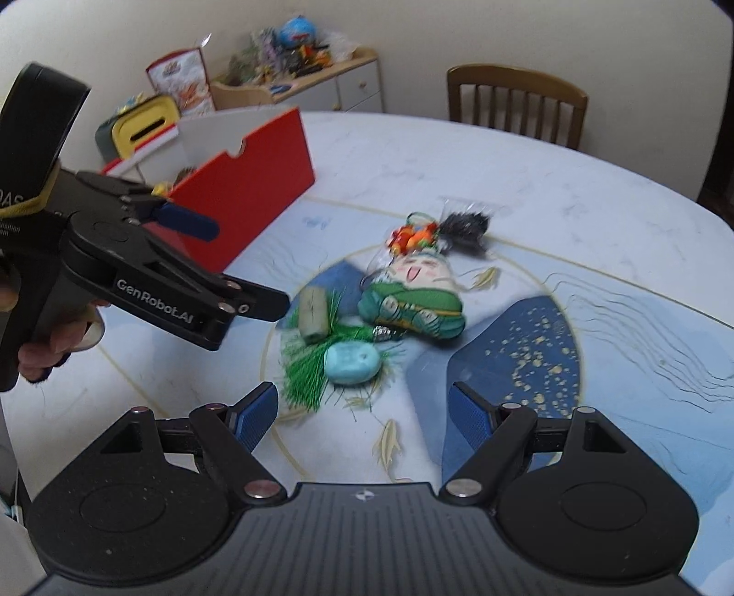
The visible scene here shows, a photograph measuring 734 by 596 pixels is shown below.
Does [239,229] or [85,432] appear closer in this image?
[85,432]

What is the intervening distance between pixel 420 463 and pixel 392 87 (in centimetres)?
129.5

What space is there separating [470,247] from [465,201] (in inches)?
3.25

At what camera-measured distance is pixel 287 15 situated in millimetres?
946

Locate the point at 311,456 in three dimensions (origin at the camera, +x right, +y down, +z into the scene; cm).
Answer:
(-3.3, 9.7, 20.5)

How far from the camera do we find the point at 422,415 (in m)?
0.215

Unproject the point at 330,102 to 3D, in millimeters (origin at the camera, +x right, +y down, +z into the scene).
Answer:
(-99, -604, 887)

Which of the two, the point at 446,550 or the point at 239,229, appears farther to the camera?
the point at 239,229

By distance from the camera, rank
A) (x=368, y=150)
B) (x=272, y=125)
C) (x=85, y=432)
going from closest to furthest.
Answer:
1. (x=85, y=432)
2. (x=272, y=125)
3. (x=368, y=150)

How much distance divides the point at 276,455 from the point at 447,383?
0.125 m

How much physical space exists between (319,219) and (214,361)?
0.193 m

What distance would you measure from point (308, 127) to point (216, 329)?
0.578 meters

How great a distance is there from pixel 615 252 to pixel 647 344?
4.64 inches

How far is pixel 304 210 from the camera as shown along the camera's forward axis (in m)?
0.388

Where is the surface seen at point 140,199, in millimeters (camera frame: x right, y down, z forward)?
(-138, -66, 174)

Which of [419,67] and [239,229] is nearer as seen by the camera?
[239,229]

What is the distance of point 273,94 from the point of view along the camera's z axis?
730 millimetres

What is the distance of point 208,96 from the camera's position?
0.650 meters

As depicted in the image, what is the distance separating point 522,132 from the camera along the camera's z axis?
0.925 m

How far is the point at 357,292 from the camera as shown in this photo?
0.961 feet

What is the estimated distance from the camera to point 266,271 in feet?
1.070

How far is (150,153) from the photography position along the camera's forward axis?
1.428 ft

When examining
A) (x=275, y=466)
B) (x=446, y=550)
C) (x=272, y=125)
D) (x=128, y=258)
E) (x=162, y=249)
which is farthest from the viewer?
(x=272, y=125)
